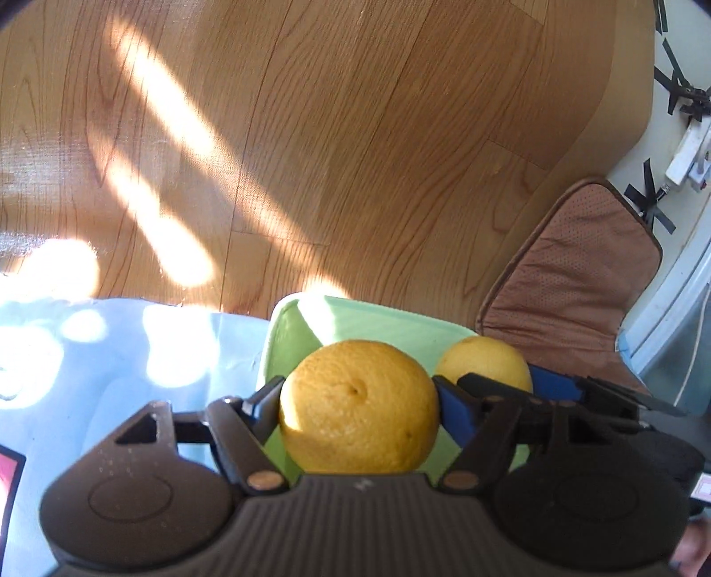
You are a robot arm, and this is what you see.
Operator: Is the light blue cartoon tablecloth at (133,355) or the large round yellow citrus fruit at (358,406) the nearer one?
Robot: large round yellow citrus fruit
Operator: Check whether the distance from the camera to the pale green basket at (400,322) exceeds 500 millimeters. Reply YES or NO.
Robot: NO
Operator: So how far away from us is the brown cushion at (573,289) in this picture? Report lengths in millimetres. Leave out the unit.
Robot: 380
